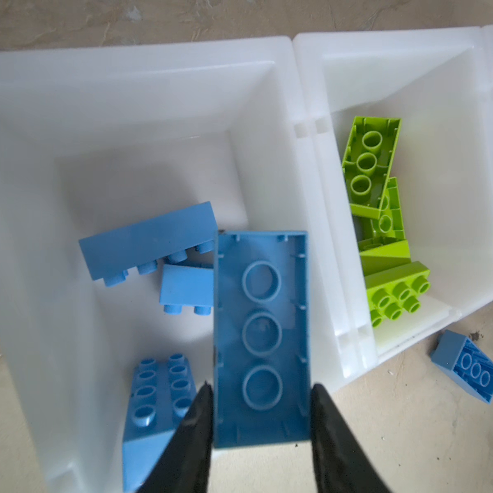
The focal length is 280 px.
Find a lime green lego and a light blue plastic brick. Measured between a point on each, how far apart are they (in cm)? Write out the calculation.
Lime green lego: pixel (368, 156), depth ≈ 19.1 cm
Light blue plastic brick: pixel (261, 365), depth ≈ 8.9 cm
Gap across the image ≈ 11.7 cm
Depth gap = 19.1 - 8.9 = 10.2 cm
Straight-line distance = √(gap across the image² + depth gap²) = √(11.7² + 10.2²) = 15.5 cm
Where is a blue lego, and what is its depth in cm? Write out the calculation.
Location: (122, 249)
Edges: (144, 221), (156, 263)
Size in pixels = √((156 - 144)² + (263 - 221)²) = 44 px
Real size ≈ 2.0 cm
Depth = focal length × real size / size in pixels = 280 × 2.0 / 44 = 12.7 cm
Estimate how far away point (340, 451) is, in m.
0.067
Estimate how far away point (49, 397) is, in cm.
8.7
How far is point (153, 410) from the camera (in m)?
0.118
